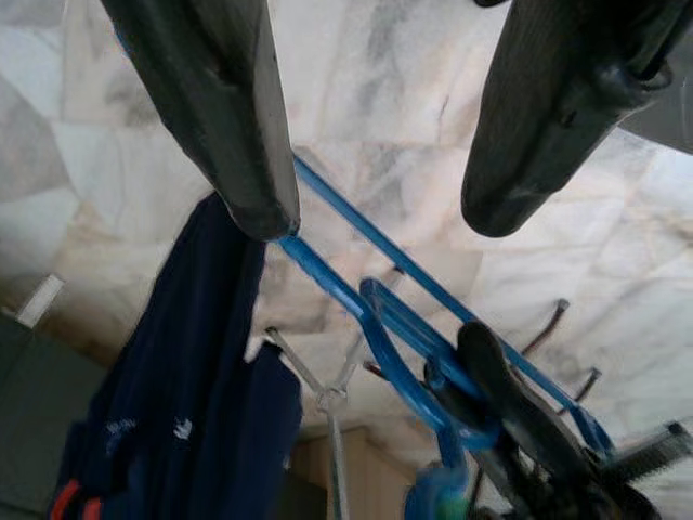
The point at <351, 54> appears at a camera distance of 0.736 metres.
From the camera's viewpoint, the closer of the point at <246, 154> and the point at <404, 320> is the point at <246, 154>.
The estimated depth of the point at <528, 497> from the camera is 0.207 metres.
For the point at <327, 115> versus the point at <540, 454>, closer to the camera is the point at <540, 454>.
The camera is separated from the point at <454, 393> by 0.198 metres.
